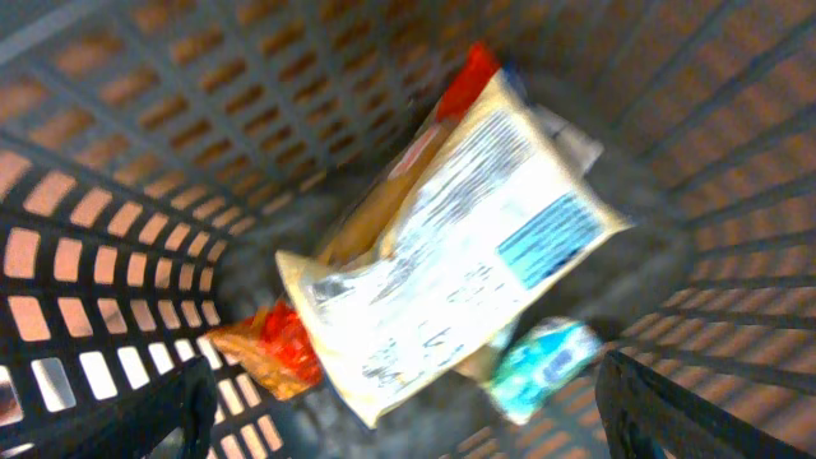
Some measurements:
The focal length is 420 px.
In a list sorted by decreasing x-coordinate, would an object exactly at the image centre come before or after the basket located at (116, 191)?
before
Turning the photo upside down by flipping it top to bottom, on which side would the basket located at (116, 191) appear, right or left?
left
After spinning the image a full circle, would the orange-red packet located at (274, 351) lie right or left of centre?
left
